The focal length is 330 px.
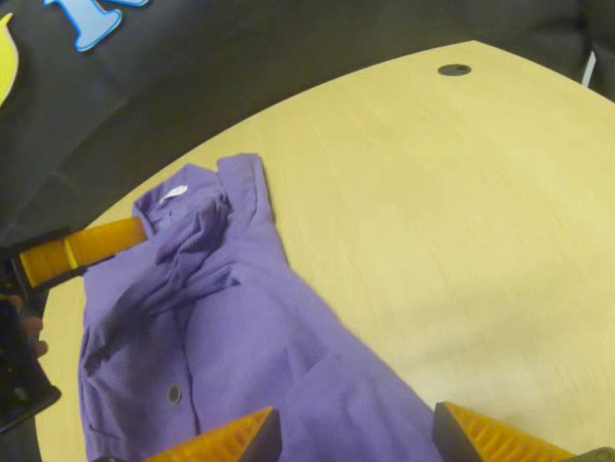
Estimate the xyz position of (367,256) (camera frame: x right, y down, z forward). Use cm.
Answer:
(4.9, 2.4, 26.0)

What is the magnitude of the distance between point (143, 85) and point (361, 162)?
0.461 meters

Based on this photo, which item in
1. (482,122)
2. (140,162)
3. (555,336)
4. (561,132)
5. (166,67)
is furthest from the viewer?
(140,162)

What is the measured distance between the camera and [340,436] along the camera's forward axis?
6.42 inches

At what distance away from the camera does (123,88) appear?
0.481 metres

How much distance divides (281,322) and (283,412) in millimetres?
79

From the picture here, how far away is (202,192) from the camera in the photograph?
43.0cm

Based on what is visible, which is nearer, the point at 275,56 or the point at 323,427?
the point at 323,427

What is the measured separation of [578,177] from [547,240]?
0.093 m

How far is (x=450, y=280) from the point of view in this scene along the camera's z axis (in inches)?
8.33

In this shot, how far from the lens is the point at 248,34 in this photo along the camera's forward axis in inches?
18.20

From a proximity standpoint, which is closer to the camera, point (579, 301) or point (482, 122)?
point (579, 301)

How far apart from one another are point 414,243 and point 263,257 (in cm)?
13.5

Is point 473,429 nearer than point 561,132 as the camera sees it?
Yes

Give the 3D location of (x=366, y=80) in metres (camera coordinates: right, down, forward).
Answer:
(0.094, -0.308, 0.508)

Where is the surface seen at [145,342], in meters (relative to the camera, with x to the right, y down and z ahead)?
(-0.186, 0.133, 0.305)

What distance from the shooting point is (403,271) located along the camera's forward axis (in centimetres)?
23.5

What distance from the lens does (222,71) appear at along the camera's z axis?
1.681 ft

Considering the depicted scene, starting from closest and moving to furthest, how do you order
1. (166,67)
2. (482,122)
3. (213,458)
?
1. (213,458)
2. (482,122)
3. (166,67)

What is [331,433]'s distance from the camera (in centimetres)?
16.6

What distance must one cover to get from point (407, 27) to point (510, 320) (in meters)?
0.609

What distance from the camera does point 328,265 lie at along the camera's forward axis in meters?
0.272

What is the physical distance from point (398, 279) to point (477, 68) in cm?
43.6
